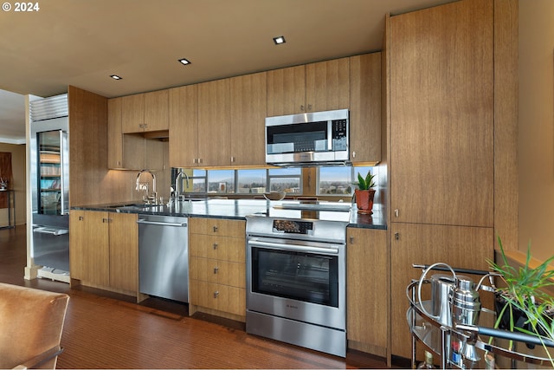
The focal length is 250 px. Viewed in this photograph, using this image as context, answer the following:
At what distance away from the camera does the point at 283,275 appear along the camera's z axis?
81.2 inches

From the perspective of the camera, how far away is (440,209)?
1651 mm

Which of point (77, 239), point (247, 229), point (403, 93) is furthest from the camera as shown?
point (77, 239)

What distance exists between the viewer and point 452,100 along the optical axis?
1622 millimetres

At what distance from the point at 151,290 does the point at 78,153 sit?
198 centimetres

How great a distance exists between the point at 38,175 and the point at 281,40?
364cm

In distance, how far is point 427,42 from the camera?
1675mm

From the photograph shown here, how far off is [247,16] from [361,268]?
2.01m

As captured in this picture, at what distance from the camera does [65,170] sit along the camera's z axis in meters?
3.15

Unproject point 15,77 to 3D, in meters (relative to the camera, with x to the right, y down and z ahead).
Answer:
(-2.98, -1.22, 2.85)

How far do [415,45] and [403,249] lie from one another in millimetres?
1390

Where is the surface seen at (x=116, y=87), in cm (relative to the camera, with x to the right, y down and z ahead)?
(-200, -122, 313)

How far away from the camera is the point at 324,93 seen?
243 centimetres

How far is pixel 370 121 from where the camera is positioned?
2.28m

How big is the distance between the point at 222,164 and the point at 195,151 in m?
0.43

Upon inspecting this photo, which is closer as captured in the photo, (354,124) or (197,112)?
(354,124)

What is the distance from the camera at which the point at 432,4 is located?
1.68 m

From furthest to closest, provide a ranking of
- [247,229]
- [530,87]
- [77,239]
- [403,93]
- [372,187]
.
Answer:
1. [77,239]
2. [372,187]
3. [247,229]
4. [403,93]
5. [530,87]

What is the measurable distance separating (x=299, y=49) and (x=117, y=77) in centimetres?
210

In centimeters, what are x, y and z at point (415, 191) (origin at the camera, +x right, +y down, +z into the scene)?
(94, 5, 171)

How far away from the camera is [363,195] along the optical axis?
2.27 metres

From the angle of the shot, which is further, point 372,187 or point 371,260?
point 372,187
